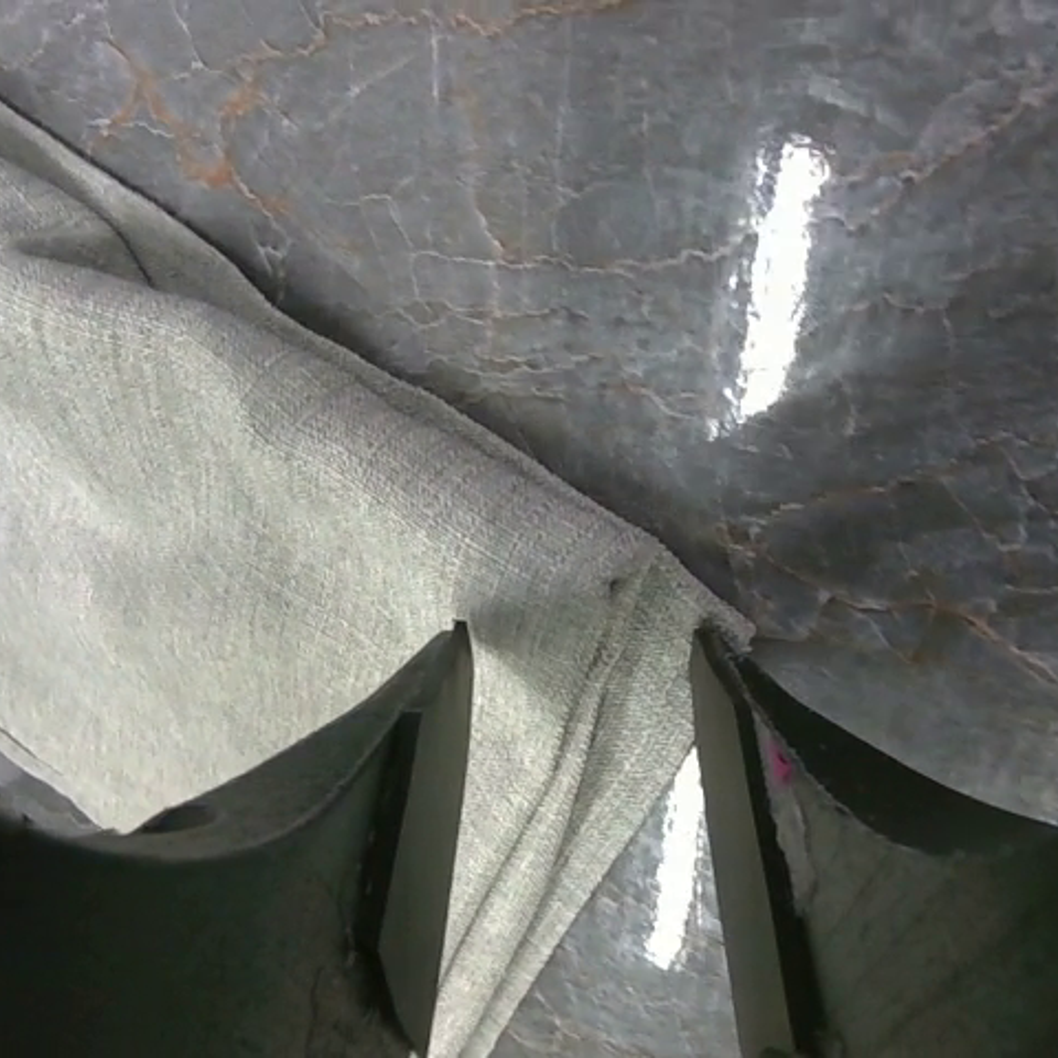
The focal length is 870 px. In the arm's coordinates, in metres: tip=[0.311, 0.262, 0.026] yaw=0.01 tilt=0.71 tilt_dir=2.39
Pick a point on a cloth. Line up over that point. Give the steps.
Cloth: at (208, 523)
Where the gripper would land: (586, 647)
Offset right in the image ~ -0.097 m
Offset up in the image ~ 0.005 m
Image right, in the arm's axes = (cos(yaw), sin(yaw)) = (cos(0.01), sin(0.01)) = (1.000, 0.010)
Image up, in the arm's axes = (-sin(yaw), cos(yaw)) = (-0.010, 1.000)
Move = offset right * image right + offset up * image up = -0.097 * (1.000, 0.010) + 0.005 * (-0.010, 1.000) = (-0.097, 0.004) m
New position = tip + move = (0.311, 0.262) + (-0.097, 0.004) = (0.214, 0.266) m
Length of the move = sqrt((-0.097)**2 + 0.004**2) = 0.097 m
Lined up before moving (within 0.02 m)? 0.097 >= 0.02, so no
